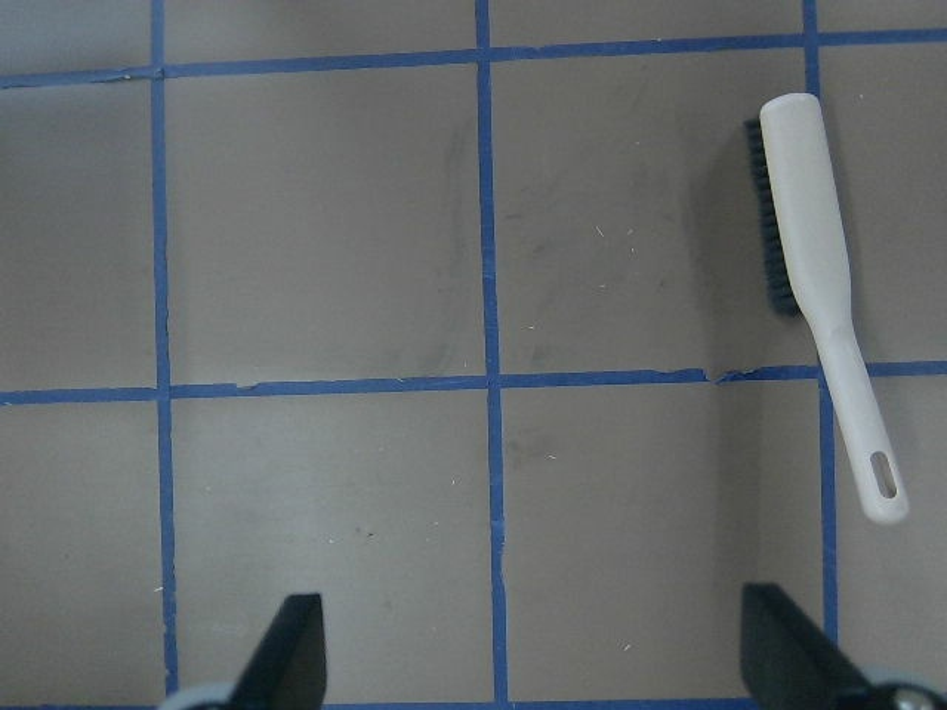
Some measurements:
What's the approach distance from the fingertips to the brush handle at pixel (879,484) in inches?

Looks like 9.5 in.

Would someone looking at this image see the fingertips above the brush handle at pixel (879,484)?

No.

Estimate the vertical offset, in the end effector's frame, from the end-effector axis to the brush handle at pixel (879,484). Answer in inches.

You'd move 1.7 in down.

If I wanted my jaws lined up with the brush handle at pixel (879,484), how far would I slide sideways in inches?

Estimate: 8.8 in right.

